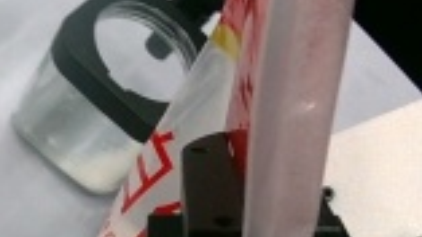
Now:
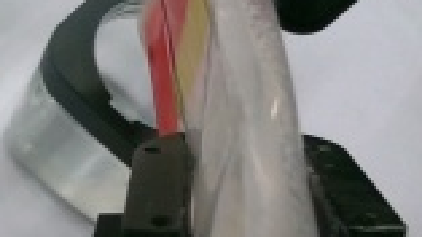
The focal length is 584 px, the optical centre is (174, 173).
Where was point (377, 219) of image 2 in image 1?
on the gripper
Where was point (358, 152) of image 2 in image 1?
hidden
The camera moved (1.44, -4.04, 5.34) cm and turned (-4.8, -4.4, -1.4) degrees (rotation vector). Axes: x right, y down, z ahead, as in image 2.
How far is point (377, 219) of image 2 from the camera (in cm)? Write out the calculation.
In image 1: it moves with the camera, so can't triangulate
Depth ~ 8.2 cm
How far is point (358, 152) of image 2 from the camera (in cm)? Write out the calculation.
In image 1: hidden, so can't triangulate
Depth ~ 36.3 cm
